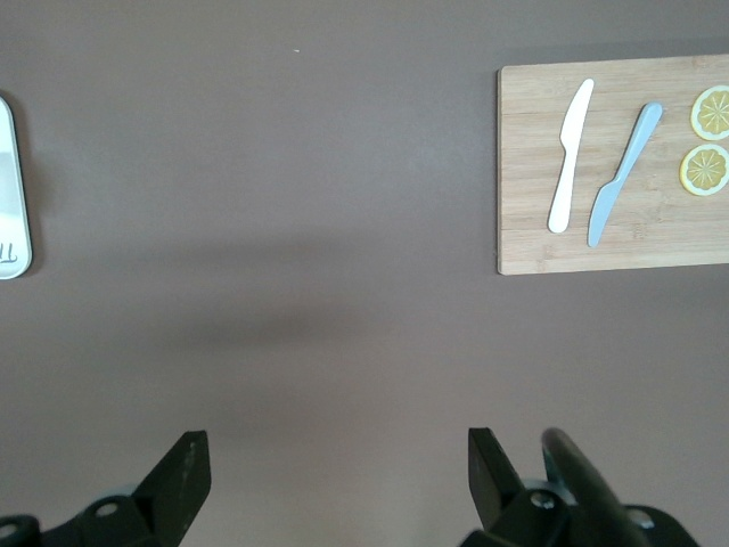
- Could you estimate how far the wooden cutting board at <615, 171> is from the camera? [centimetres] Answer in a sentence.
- Seen from the camera, the wooden cutting board at <615, 171> lies at a depth of 50.9cm.
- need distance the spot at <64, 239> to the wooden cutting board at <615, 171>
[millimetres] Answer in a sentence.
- From the spot at <64, 239> to the wooden cutting board at <615, 171> it is 662mm.
